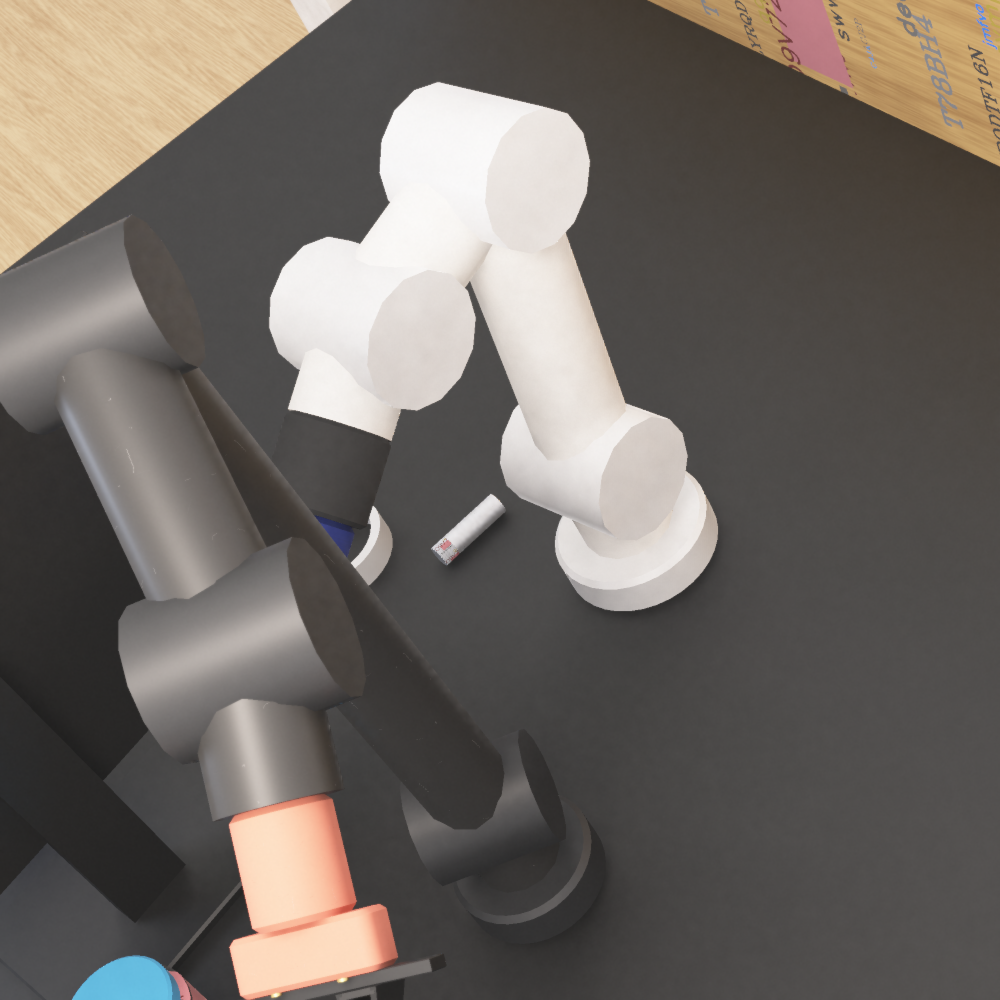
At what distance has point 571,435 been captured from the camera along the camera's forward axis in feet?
4.521

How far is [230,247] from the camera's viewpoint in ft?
6.532

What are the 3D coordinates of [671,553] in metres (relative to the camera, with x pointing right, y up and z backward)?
(0.124, -0.039, -1.449)

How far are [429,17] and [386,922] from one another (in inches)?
56.54

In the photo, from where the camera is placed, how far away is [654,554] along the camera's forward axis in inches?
57.26

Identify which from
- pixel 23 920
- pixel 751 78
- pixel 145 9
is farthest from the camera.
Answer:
pixel 145 9

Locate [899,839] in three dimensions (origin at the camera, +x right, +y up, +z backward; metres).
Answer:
(0.253, -0.215, -1.265)

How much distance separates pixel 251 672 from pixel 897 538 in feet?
2.260

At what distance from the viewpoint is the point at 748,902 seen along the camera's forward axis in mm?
1279

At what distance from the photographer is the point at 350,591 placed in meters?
1.093

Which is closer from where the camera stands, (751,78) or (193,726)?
(193,726)

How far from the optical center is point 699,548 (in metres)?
1.458

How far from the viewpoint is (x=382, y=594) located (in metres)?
1.591

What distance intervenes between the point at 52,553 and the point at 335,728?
0.935 ft

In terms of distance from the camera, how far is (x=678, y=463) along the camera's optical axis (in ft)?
4.681

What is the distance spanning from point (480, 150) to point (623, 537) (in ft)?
1.053

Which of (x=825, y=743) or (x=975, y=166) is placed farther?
(x=975, y=166)
